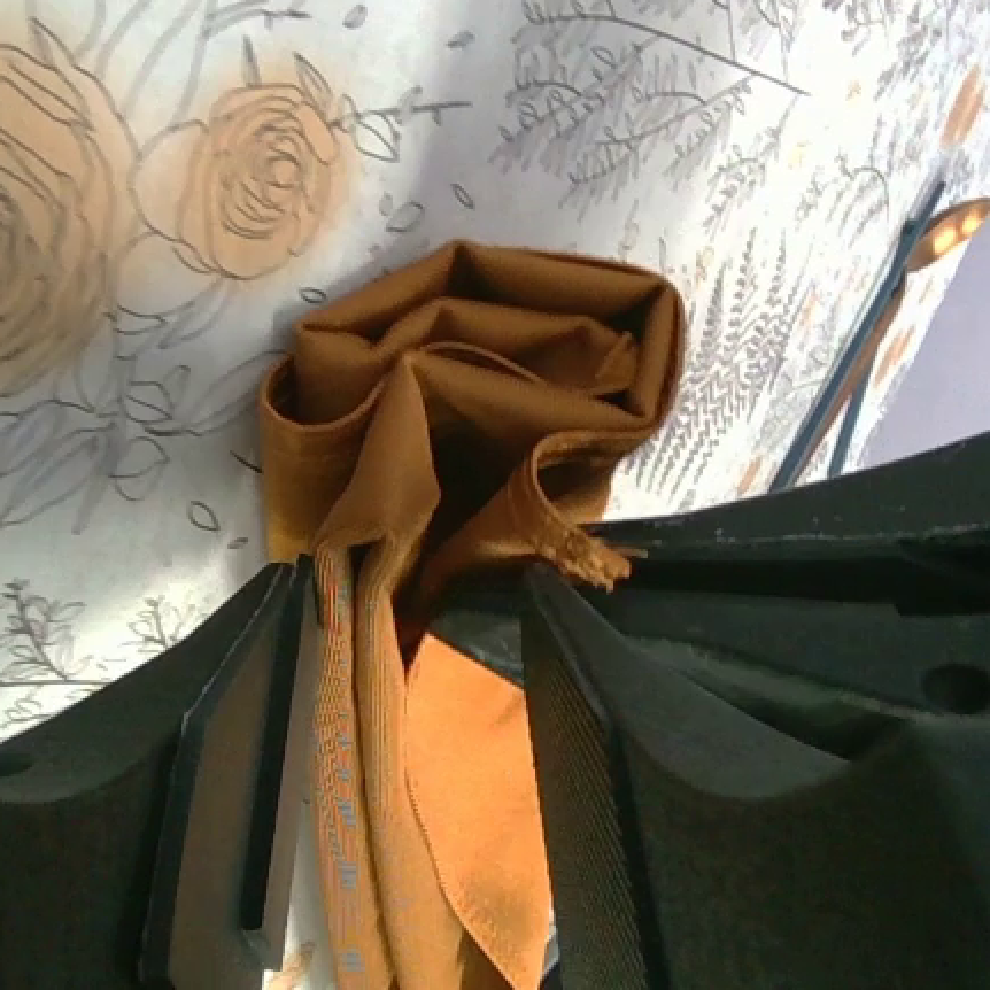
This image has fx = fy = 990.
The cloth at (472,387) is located 3 cm from the end effector's fingertips.
